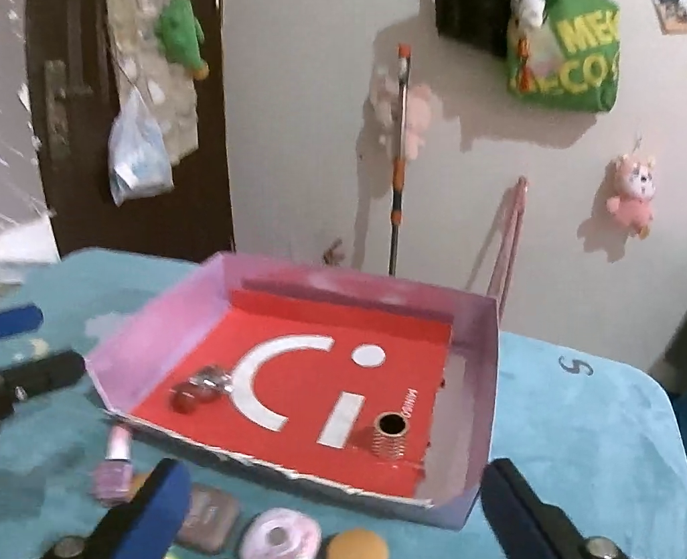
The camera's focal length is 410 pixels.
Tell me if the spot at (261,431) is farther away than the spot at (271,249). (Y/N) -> N
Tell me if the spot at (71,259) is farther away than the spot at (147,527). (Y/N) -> Y
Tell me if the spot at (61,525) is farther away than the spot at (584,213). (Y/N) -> N
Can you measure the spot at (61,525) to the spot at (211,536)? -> 13.3 cm
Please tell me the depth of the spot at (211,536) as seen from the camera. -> 21.3 cm
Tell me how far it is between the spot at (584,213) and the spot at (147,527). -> 138.9 cm
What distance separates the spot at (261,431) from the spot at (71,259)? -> 58.3 cm
